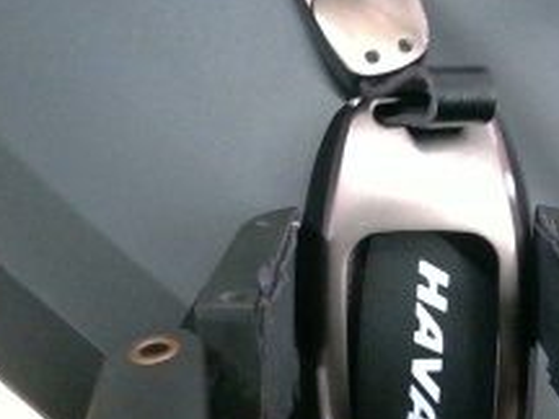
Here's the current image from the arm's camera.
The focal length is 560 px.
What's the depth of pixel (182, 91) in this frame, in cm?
12.0 cm from the camera.
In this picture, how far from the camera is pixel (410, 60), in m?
Approximately 0.112 m.
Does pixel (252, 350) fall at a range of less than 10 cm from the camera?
yes
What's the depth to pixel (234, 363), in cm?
Pixel (234, 363) sits about 6.9 cm away.
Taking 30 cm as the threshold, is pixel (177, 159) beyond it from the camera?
no
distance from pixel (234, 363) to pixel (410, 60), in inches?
I get 2.9 in.
